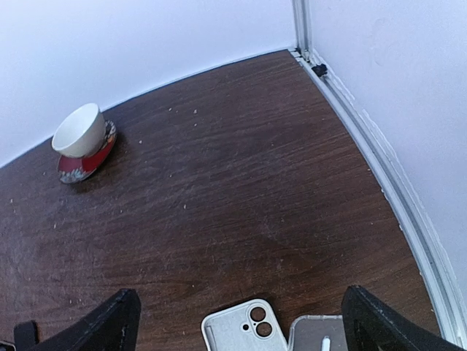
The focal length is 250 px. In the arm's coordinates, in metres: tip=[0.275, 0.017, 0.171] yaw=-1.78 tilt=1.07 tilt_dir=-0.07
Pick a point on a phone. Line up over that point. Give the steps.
Phone: pixel (245, 327)
Where the gripper would land: (279, 320)
Gap right in the image: about -0.036 m
Gap up in the image: about -0.006 m
Image right, in the arm's axes = (cos(yaw), sin(yaw)) = (cos(-1.78), sin(-1.78)) = (-0.208, -0.978)
Image up, in the arm's axes = (-sin(yaw), cos(yaw)) = (0.978, -0.208)
Move = gap right * image right + gap up * image up = -0.036 * (-0.208, -0.978) + (-0.006) * (0.978, -0.208) = (0.002, 0.036) m
New position = tip + move = (0.275, 0.017) + (0.002, 0.036) = (0.277, 0.053) m
Length of the move = sqrt(0.002^2 + 0.036^2) = 0.036 m
Lined up to begin with (within 0.02 m)? 0.036 >= 0.02, so no
